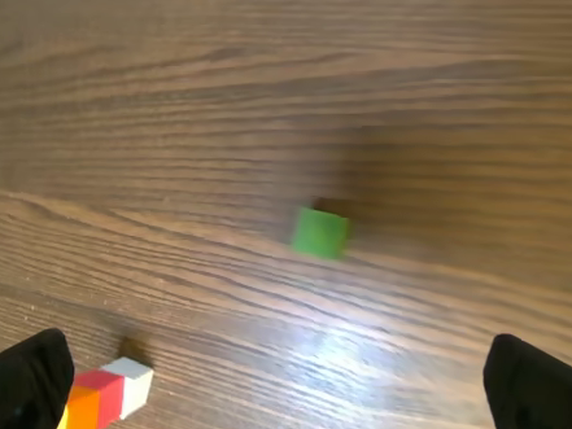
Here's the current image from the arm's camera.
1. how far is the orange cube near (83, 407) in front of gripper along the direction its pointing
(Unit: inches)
about 3.3 in
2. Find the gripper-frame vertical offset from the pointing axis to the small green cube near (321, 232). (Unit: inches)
down by 1.8 in
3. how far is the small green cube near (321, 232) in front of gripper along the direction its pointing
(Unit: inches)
about 5.6 in
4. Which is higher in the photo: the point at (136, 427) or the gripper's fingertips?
the gripper's fingertips
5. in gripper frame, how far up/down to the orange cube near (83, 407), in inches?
down by 4.9 in
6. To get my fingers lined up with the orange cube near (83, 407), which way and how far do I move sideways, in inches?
left by 4.1 in
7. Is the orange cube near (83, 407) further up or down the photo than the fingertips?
down
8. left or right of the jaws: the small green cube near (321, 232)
right
